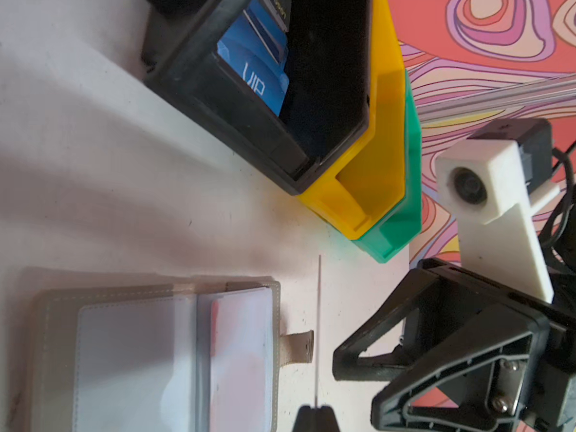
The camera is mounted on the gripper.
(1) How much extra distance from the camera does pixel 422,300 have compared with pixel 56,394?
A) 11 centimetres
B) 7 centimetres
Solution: B
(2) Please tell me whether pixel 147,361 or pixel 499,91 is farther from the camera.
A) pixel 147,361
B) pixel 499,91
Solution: B
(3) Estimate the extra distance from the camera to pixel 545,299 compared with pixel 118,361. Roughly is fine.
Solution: 2 centimetres.
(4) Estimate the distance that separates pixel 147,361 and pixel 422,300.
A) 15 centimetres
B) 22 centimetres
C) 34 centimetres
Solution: A
